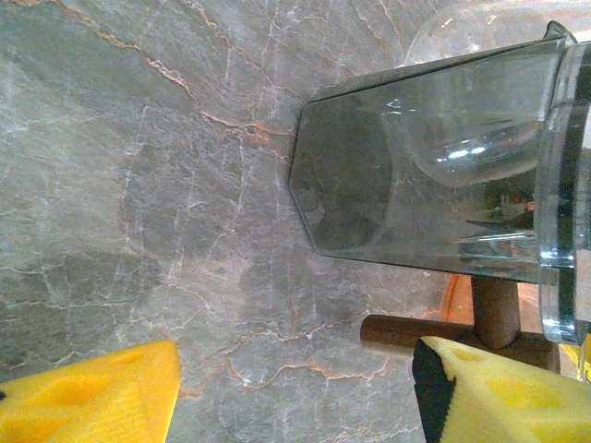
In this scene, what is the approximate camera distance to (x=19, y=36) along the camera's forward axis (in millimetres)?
92

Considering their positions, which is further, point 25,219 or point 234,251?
point 234,251

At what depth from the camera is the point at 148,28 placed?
114mm

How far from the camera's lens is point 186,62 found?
0.124m

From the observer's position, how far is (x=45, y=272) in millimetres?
98

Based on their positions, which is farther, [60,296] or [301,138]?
[301,138]

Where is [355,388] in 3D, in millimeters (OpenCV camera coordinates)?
(37, 95, 207)

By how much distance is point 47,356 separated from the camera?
10.0cm

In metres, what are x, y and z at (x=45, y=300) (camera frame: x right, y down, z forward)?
(-0.067, 0.021, 0.099)

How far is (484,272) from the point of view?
0.364 feet

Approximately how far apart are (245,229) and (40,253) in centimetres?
6.9

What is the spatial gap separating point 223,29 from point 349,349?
0.550 feet

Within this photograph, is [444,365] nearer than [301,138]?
Yes

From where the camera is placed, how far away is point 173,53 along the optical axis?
12.1 cm

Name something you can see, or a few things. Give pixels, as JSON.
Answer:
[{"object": "smoky glass dripper", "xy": [415, 175]}]

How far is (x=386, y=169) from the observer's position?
0.428 ft

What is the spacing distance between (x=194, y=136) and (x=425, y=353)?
0.099 metres
